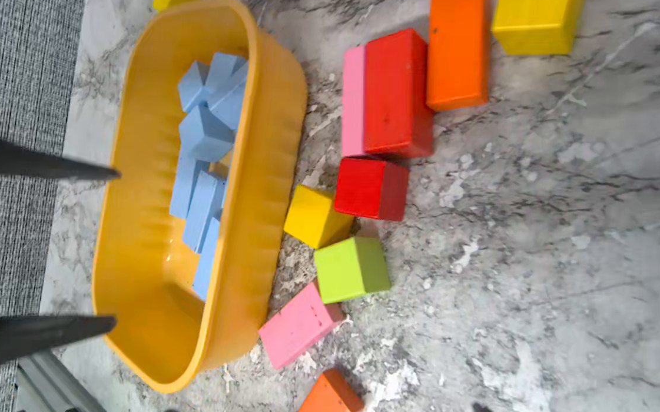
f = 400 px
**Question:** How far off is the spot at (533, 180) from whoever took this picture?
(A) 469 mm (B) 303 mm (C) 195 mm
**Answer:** (C)

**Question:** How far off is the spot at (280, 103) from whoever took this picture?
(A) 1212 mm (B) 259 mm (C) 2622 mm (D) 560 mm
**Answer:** (B)

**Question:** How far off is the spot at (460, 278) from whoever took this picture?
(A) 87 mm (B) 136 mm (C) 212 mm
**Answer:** (C)

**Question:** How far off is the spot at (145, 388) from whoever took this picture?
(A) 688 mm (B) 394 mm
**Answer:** (B)

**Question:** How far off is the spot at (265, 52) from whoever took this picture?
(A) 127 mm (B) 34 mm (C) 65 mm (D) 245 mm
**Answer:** (D)

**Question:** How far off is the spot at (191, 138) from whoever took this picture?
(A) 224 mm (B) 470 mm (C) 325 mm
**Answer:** (C)

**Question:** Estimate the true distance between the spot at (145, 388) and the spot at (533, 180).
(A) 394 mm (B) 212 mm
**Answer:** (A)

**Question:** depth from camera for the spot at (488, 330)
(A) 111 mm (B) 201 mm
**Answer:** (B)

